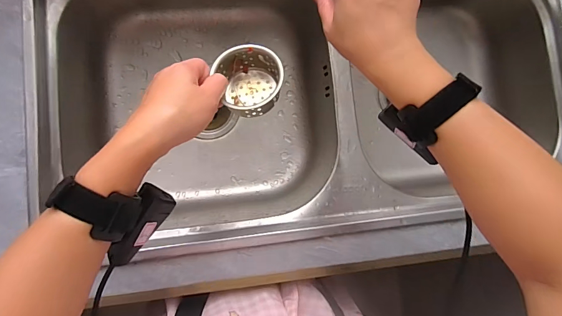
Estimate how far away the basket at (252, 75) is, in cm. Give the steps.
Opposite edges: (210, 72), (284, 73)
Real size ≈ 7.9 cm
Apparent size = √((284 - 210)² + (73 - 72)²) = 74 px
Focal length ≈ 360 px
Distance from the camera = focal length × real size / apparent size = 360 × 7.9 / 74 = 38.4 cm
